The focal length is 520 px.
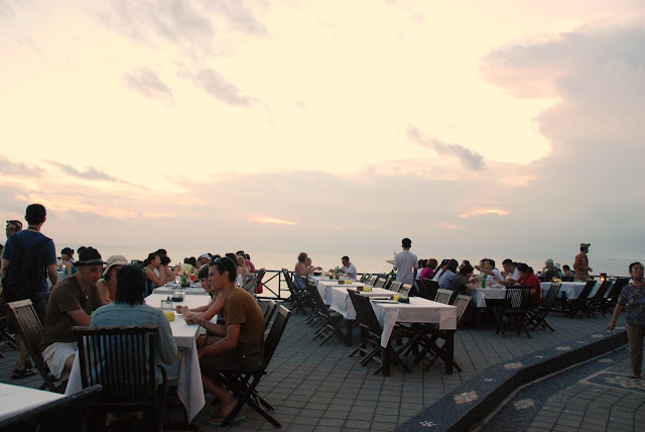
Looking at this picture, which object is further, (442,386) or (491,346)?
(491,346)

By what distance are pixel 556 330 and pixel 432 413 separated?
6537mm

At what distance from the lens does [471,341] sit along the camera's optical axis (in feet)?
26.8

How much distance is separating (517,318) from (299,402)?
19.2 feet

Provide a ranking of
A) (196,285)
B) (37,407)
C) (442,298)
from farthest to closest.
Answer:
(196,285) > (442,298) > (37,407)

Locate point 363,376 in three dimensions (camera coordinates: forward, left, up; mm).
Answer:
(5680, -448, -1763)

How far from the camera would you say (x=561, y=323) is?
1059cm

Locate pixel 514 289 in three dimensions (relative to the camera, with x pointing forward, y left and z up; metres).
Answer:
(8.84, -3.28, -1.25)

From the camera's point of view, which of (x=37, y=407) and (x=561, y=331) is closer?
(x=37, y=407)

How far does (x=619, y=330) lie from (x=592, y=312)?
378 cm

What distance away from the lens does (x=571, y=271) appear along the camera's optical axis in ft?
51.5

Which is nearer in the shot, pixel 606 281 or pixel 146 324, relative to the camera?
pixel 146 324

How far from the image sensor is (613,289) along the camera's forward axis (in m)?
12.7

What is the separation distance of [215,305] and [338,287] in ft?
16.6

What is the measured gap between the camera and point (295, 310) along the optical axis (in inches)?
472

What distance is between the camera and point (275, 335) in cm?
429

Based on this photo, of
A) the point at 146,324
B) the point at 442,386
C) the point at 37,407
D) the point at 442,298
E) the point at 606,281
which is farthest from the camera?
the point at 606,281

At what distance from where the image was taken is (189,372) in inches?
145

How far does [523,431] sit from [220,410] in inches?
95.0

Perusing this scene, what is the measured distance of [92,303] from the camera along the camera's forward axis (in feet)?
13.8

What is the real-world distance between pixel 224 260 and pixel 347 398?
5.64 ft

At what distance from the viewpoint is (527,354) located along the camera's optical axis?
6.69 metres

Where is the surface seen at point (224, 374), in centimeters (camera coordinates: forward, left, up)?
(423, 80, -130)
